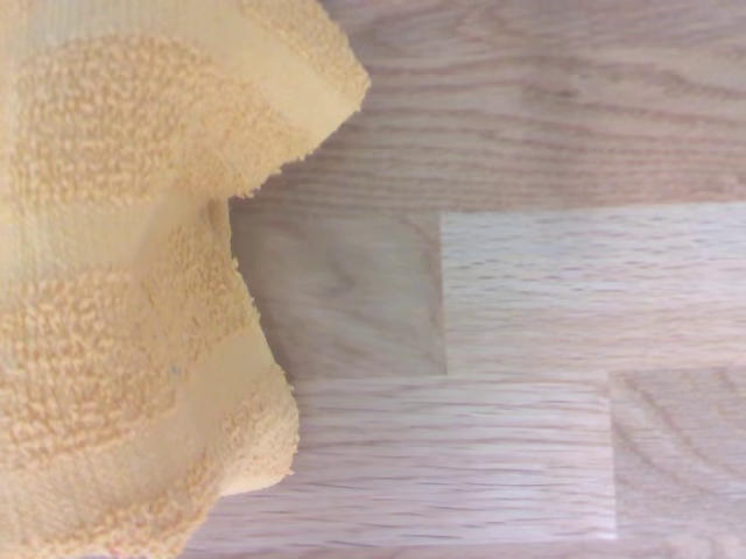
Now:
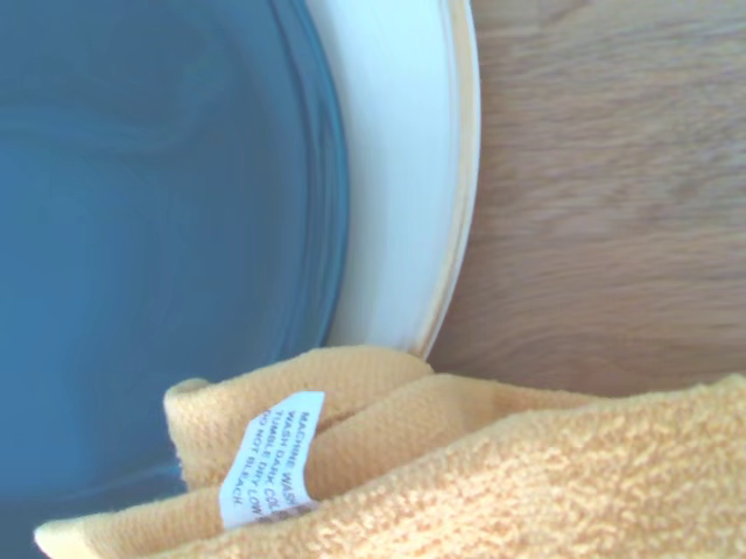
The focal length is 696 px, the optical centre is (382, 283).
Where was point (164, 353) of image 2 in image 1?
out of view
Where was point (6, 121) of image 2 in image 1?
out of view
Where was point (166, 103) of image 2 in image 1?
out of view
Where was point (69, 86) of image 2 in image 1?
out of view
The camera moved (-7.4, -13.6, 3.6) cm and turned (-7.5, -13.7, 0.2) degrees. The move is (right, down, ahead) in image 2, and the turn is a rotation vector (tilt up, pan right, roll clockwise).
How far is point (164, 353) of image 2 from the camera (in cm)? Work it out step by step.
Match in image 1: out of view, so can't triangulate
Depth by eye ≈ 19.9 cm
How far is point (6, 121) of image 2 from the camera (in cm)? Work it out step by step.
Match in image 1: out of view, so can't triangulate
Depth by eye ≈ 19.5 cm
